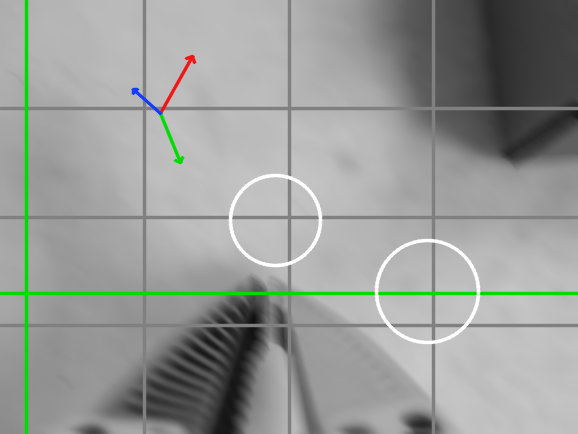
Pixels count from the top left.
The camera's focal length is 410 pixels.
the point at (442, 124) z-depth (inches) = 6.8
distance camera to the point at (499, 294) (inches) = 6.4
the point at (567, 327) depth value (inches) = 6.3
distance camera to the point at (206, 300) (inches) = 6.8
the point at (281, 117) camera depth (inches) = 7.0
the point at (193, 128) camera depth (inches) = 7.1
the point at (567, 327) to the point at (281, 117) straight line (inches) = 5.7
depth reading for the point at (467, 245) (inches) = 6.6
